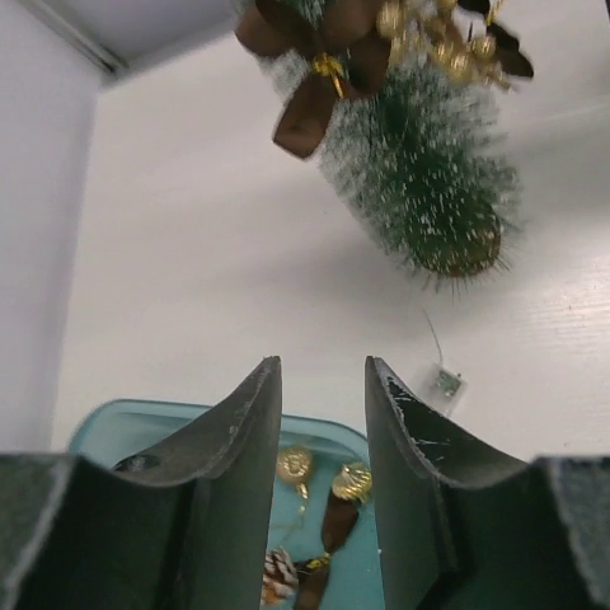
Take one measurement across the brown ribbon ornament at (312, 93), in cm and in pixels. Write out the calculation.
Real span ≈ 5.9 cm
Edge pixels: (312, 26), (312, 154)
Span in the image = 154 - 26 = 128 px
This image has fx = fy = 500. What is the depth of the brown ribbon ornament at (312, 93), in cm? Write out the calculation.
Depth = focal length * real span / span in the image = 500 * 5.9 / 128 = 23.0 cm
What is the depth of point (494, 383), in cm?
42.6
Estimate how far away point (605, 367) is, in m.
0.394
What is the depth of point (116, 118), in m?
0.755
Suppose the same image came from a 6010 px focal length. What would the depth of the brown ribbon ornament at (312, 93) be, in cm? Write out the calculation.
Depth = focal length * real span / span in the image = 6010 * 5.9 / 128 = 277.0 cm
